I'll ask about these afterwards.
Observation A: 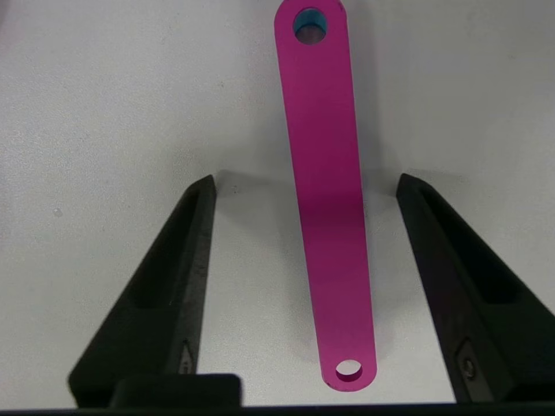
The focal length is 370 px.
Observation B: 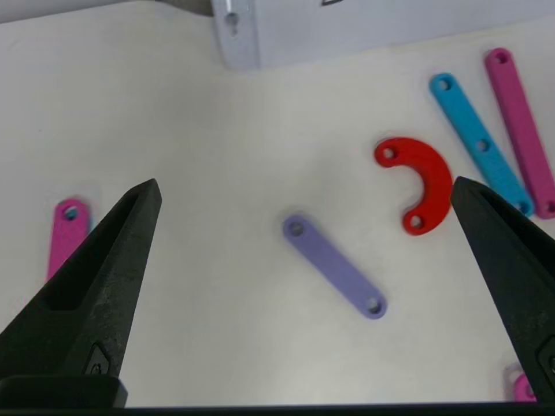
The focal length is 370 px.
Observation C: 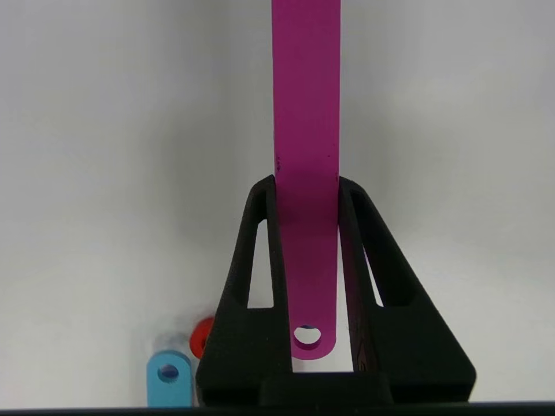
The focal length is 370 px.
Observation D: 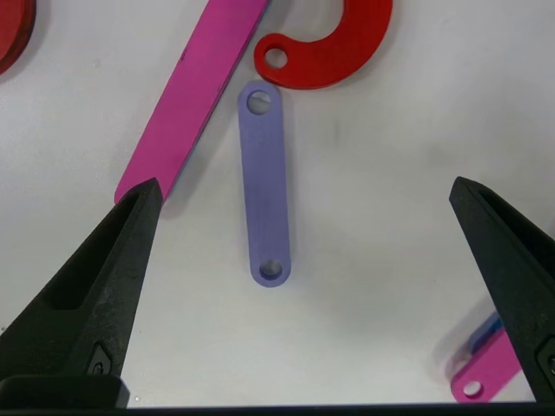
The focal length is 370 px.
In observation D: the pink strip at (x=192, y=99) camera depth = 150 mm
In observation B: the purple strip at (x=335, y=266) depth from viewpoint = 244 mm
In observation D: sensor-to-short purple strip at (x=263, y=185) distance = 161 mm
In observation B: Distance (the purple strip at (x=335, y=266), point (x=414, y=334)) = 72 mm
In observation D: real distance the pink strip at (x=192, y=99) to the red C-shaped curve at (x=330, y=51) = 59 mm
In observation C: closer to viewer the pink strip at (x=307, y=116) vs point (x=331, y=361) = the pink strip at (x=307, y=116)
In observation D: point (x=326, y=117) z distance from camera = 162 mm
